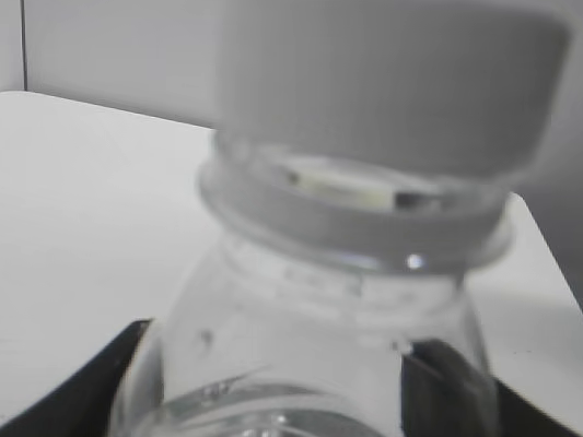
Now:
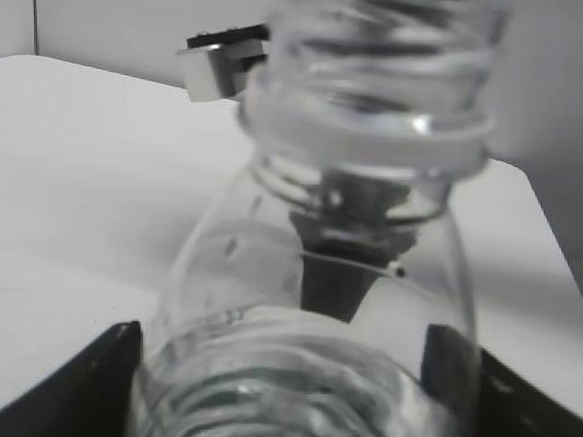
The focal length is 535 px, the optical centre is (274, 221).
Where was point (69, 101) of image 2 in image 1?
[57, 136]
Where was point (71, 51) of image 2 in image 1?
[61, 86]
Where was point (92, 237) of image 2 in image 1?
[76, 281]
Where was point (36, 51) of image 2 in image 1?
[25, 87]
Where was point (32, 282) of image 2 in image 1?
[10, 334]
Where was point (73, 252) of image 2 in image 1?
[56, 299]
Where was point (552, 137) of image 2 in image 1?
[550, 162]
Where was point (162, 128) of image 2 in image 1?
[152, 162]
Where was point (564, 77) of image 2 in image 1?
[560, 102]
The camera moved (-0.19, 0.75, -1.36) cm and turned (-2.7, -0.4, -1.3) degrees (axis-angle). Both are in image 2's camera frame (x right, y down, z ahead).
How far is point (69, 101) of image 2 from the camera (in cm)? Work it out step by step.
Same point in image 1: (57, 136)
Lens distortion: small
Without the rotation = (57, 136) rotated by (2.7, 0.4, 1.3) degrees = (62, 105)
Shift in x = 62 − 69 = -7 px, too small to triangulate
Depth by eye ≈ 51.9 cm
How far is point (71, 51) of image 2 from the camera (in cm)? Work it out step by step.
Same point in image 1: (61, 86)
Lens distortion: small
Without the rotation = (61, 86) rotated by (2.7, 0.4, 1.3) degrees = (66, 54)
Shift in x = 66 − 71 = -5 px, too small to triangulate
Depth by eye ≈ 63.8 cm
